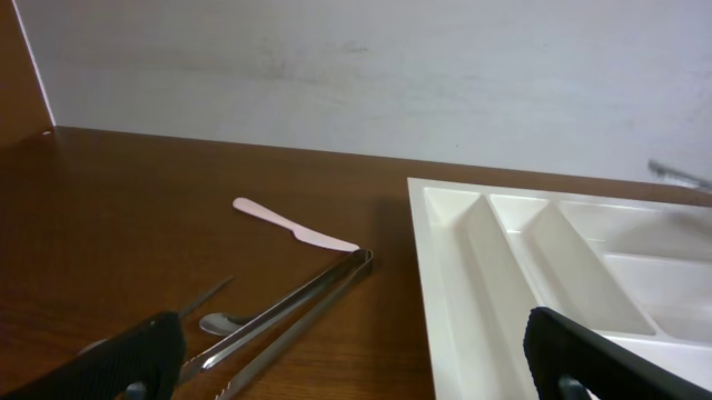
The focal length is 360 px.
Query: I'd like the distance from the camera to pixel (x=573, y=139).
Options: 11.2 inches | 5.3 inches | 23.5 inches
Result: 23.5 inches
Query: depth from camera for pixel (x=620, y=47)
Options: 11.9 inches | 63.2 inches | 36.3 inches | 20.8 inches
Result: 20.8 inches
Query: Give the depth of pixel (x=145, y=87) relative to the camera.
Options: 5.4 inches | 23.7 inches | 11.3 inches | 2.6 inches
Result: 23.7 inches
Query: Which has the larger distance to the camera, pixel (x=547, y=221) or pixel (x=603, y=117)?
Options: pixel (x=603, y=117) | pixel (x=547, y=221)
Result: pixel (x=603, y=117)
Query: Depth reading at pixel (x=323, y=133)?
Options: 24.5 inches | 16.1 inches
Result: 24.5 inches
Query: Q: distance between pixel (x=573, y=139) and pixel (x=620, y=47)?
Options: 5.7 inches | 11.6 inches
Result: 5.7 inches
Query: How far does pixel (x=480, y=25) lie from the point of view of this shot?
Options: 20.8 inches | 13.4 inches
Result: 20.8 inches
